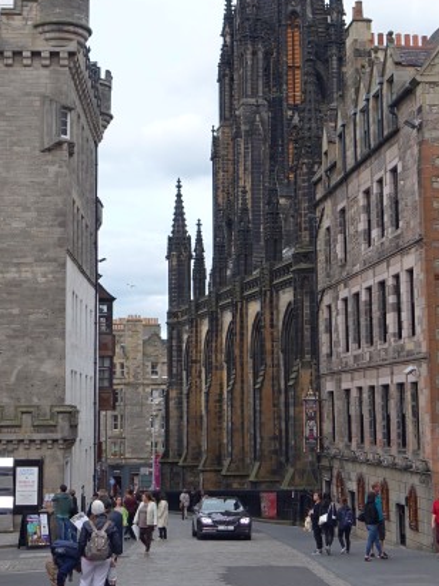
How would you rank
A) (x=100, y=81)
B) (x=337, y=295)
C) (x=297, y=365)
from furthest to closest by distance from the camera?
1. (x=297, y=365)
2. (x=100, y=81)
3. (x=337, y=295)

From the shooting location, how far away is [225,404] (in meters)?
77.0

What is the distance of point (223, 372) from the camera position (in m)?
77.3

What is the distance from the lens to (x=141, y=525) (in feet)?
98.9

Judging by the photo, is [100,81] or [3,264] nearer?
[3,264]

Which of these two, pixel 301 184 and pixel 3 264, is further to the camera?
pixel 301 184

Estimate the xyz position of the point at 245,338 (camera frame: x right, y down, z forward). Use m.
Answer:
(1.64, 2.81, 72.89)

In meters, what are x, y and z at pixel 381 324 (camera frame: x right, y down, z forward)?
(4.71, 0.90, 34.19)

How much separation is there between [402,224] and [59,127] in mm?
11524

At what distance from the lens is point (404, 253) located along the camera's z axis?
30724 mm

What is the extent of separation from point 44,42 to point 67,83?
4.85 ft

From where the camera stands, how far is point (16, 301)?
3506cm

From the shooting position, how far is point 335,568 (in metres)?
24.3

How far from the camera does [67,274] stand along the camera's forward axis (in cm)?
3606

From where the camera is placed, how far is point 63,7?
36020mm

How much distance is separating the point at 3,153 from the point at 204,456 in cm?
4375

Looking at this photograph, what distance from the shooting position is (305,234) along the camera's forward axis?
58476 millimetres

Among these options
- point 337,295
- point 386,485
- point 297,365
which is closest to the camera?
point 386,485

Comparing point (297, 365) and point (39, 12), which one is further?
point (297, 365)

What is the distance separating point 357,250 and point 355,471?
730cm

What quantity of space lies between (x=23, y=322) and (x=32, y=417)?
111 inches

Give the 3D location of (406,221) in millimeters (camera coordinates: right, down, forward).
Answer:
(4864, -1856, 30384)

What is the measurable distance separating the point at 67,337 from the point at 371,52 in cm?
1395
